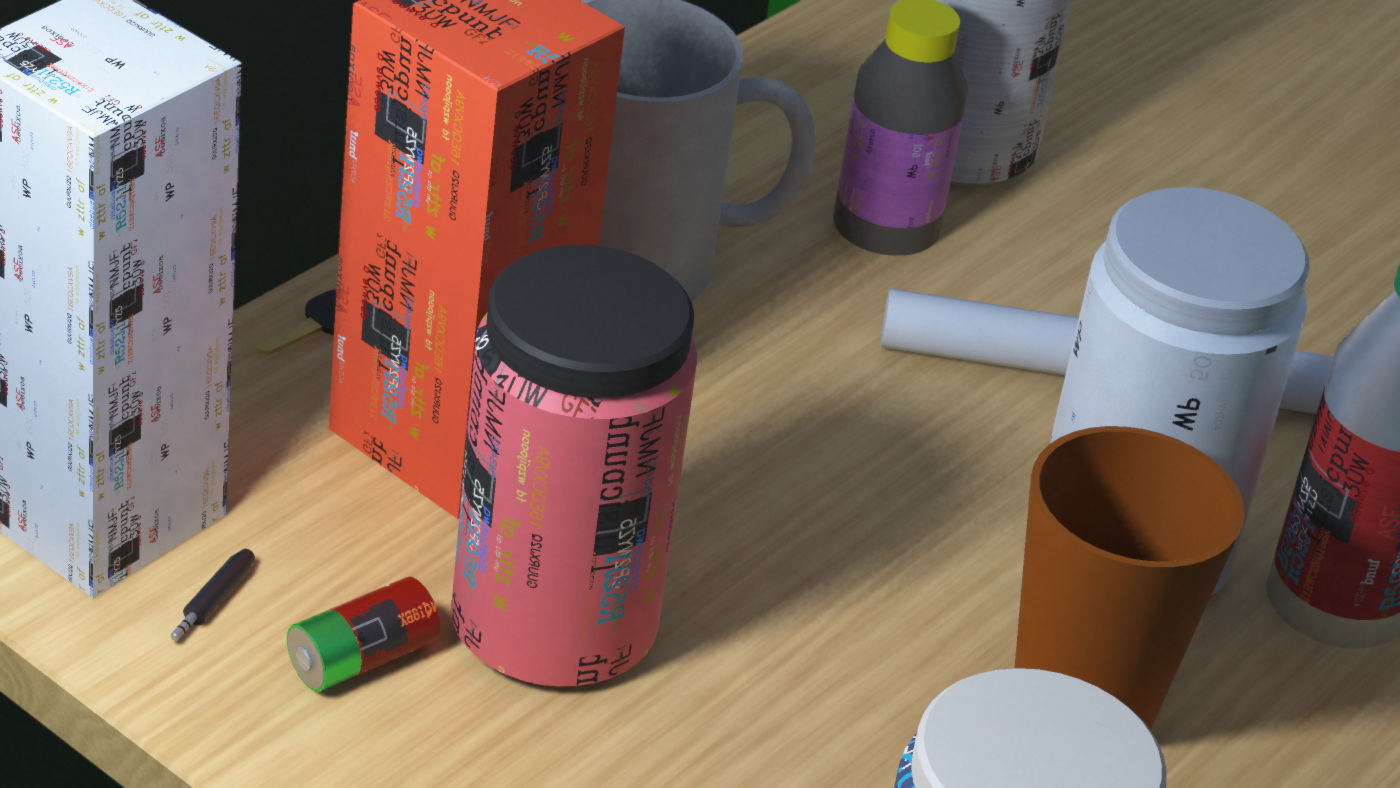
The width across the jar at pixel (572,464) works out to 0.08 m.
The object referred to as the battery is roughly 0.06 m long.
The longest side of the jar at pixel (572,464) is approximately 0.16 m.
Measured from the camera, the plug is 1.22 m away.
